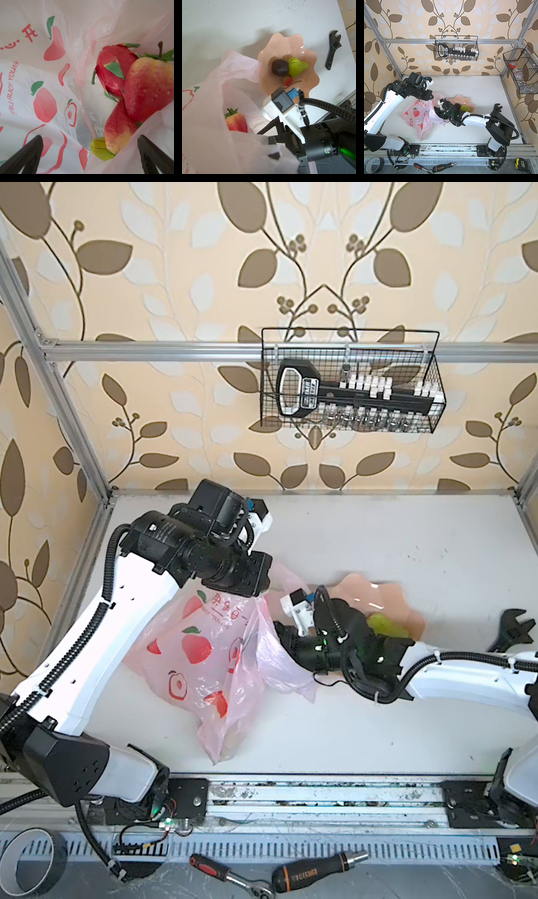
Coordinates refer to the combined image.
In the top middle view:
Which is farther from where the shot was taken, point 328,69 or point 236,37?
point 328,69

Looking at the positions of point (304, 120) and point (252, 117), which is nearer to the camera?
point (304, 120)

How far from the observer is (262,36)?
0.37 m

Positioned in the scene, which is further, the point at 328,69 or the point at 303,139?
the point at 328,69

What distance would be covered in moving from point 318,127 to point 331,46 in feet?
1.54

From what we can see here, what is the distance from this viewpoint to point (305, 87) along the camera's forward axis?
393 millimetres

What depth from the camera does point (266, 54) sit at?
0.35 metres

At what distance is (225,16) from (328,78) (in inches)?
20.08

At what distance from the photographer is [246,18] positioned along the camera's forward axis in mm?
353

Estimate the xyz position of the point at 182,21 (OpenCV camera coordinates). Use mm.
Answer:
(-262, -186, 291)

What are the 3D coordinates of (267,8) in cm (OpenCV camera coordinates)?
(-0.5, -29.0, 38.3)

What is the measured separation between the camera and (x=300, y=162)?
0.423ft

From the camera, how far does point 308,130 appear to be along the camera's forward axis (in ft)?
0.55

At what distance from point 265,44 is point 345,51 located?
1.497 feet

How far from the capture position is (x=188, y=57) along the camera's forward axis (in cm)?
29.4

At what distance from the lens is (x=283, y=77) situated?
0.40 metres

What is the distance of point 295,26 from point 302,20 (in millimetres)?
54
